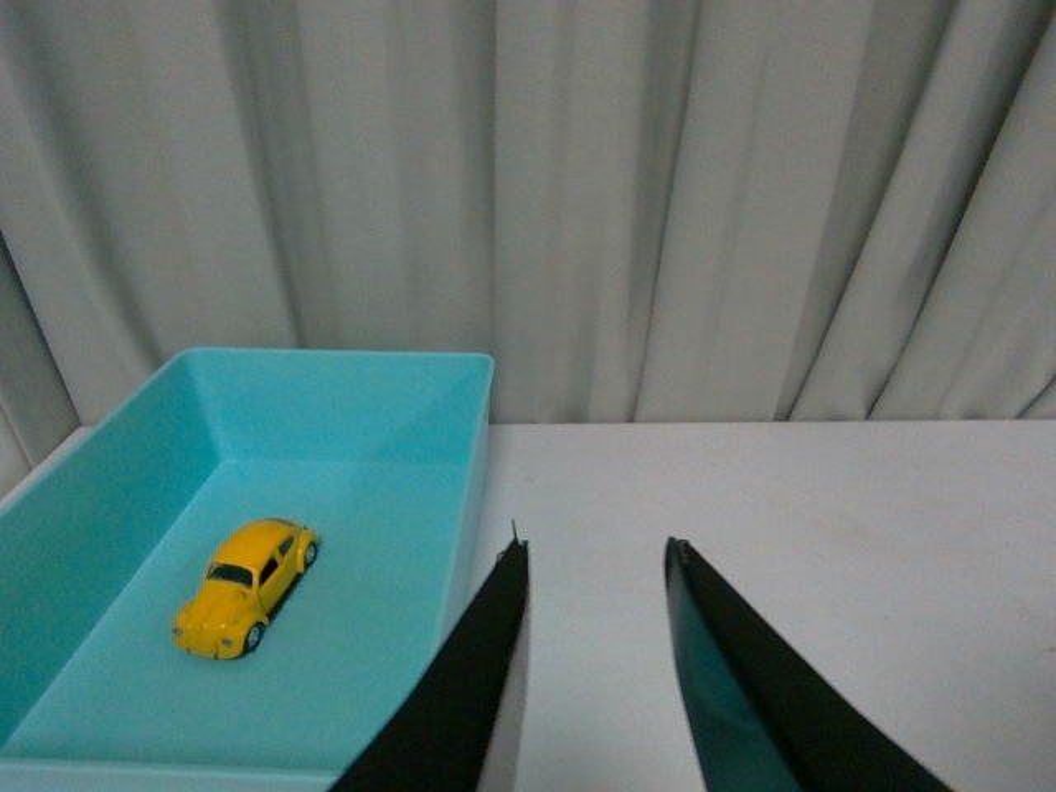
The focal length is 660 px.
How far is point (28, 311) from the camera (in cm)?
54.2
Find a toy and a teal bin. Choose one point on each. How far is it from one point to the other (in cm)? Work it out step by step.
Toy: at (261, 560), depth ≈ 39.7 cm
Teal bin: at (86, 584), depth ≈ 39.9 cm
Offset across the image ≈ 11.0 cm
Depth offset = 39.9 - 39.7 = 0.2 cm
Distance = sqrt(offset across the image^2 + depth offset^2) = sqrt(11.0^2 + 0.2^2) = 11.0 cm
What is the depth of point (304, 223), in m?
0.500
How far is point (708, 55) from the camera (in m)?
0.418
